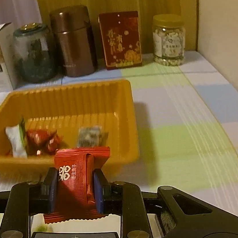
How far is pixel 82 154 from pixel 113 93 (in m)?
0.305

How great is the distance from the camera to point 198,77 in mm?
559

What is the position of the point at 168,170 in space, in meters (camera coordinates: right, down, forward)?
(0.082, 0.081, 0.335)

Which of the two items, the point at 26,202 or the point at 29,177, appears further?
the point at 29,177

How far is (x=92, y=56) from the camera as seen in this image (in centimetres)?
59.6

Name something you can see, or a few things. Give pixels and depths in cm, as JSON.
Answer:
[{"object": "red snack packet", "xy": [75, 176], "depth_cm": 13.1}]

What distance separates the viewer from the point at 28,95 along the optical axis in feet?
1.442

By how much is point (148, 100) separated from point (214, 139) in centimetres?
17.8

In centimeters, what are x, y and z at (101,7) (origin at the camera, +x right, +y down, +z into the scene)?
(-3.9, -33.4, 58.7)

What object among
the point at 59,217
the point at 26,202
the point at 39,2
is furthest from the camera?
the point at 39,2

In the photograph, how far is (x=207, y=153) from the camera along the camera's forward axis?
0.356 m

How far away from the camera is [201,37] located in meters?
0.659

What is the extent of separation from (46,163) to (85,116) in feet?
0.632

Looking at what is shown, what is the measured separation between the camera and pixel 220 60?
574 mm

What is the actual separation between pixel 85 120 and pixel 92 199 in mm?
330

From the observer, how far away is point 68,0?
560 mm

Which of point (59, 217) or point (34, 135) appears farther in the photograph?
point (34, 135)

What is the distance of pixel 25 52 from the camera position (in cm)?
52.7
